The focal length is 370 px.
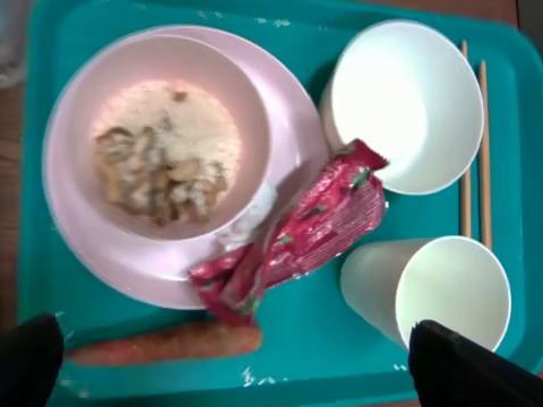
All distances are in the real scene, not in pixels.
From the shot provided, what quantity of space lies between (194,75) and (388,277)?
0.573 feet

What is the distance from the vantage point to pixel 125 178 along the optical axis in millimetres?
218

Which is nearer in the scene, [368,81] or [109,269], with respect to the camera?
[109,269]

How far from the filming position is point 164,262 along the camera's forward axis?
0.234 meters

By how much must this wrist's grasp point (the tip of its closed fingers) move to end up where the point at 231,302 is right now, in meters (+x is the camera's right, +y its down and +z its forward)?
(-0.015, 0.025, 0.124)

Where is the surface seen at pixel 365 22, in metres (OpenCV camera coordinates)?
(0.074, -0.144, 0.298)

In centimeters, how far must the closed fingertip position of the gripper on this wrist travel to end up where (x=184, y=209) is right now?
14.5

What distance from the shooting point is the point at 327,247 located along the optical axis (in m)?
0.220

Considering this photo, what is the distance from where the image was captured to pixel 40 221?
219mm

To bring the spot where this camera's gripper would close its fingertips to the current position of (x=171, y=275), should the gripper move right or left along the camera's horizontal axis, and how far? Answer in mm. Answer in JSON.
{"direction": "left", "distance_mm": 56}

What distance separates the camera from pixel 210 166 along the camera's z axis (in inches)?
9.39

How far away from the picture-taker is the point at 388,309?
0.213 meters

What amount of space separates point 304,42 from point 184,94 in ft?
0.359

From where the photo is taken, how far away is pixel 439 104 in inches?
11.60

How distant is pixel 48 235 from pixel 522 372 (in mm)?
244

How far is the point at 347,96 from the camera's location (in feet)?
0.961

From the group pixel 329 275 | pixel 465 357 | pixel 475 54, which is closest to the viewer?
pixel 465 357

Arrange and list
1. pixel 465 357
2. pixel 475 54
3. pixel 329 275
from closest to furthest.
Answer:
pixel 465 357
pixel 329 275
pixel 475 54

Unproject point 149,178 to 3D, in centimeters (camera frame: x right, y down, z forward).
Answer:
(-7.5, -1.6, 22.0)

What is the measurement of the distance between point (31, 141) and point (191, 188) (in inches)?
4.06

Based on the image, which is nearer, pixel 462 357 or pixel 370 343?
pixel 462 357

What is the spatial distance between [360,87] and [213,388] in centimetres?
25.2

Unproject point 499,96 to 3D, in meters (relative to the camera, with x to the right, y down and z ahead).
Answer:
(0.201, -0.095, 0.344)

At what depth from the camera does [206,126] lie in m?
0.244

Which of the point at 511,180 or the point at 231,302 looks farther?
the point at 511,180

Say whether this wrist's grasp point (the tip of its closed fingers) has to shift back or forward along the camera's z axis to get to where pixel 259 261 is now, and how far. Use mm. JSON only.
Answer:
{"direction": "forward", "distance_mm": 120}

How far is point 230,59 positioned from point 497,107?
0.840ft
